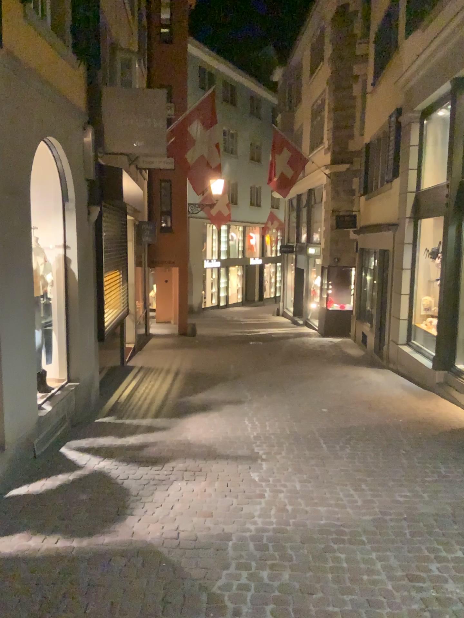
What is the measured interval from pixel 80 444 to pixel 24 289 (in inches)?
62.2

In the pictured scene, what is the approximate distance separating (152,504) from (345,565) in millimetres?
1388

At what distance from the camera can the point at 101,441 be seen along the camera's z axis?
491cm

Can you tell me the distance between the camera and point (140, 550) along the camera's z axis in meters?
3.00

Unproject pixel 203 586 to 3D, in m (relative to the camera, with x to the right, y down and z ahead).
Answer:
(-0.15, 1.48, 2.67)

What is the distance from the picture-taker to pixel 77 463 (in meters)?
4.37

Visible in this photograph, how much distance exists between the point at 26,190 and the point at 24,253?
51 cm

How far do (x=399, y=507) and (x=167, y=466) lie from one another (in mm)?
1876

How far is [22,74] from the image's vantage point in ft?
14.0

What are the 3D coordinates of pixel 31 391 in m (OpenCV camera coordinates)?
(-1.66, 0.74, 4.30)

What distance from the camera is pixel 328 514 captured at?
3564 mm

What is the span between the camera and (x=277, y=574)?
2803 mm

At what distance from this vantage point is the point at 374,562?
296cm

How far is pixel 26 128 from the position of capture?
14.1 feet

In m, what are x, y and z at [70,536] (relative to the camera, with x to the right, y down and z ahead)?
(-0.98, 1.43, 3.14)

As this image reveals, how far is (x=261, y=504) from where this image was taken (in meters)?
3.68
